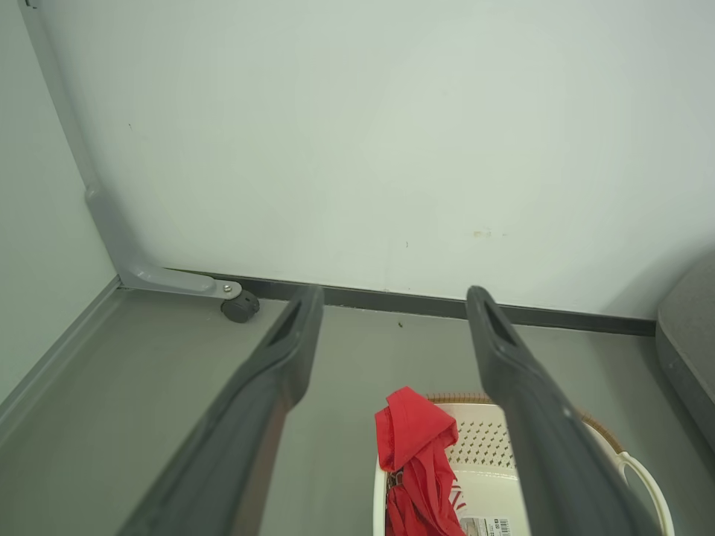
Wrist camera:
Say the depth of pixel (250, 330).
(A) 67.0 cm
(B) 15.2 cm
(C) 31.9 cm
(D) 140.7 cm
A
What's the range from the camera to pixel (217, 131)?
(A) 119.4 cm
(B) 259.9 cm
(C) 54.8 cm
C
Depth to pixel (395, 487), please.
(A) 54.8 cm
(B) 38.4 cm
B
From the camera's point of view, is pixel (632, 451) more than 30 cm away?
(A) No
(B) Yes
B
how far is pixel (250, 330) from pixel (687, 284) in real life
(A) 78.6 cm
(B) 117.5 cm
A
